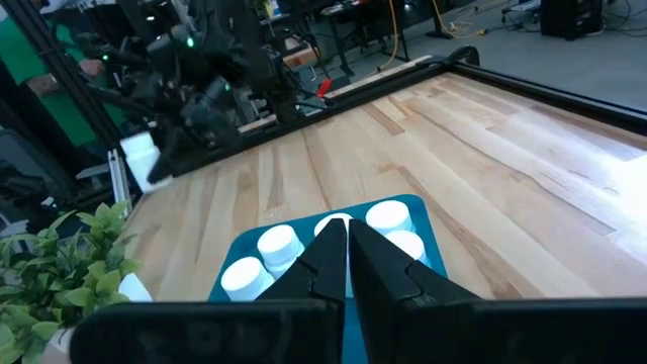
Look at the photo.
<question>Of the bottle at (x=140, y=150) and the white cap at (x=248, y=279), how many sit further left in the photo than the white cap at (x=248, y=279): one or none?</question>
<answer>One.</answer>
<question>Compared with the white cap at (x=248, y=279), does the bottle at (x=140, y=150) have more room between it and the photo's top edge?</question>
<answer>No.</answer>
<question>Suppose the round cap at (x=279, y=243) and the bottle at (x=140, y=150) switched positions. On which side of the bottle at (x=140, y=150) would the round cap at (x=279, y=243) then be, right or left?</question>
<answer>Left.</answer>
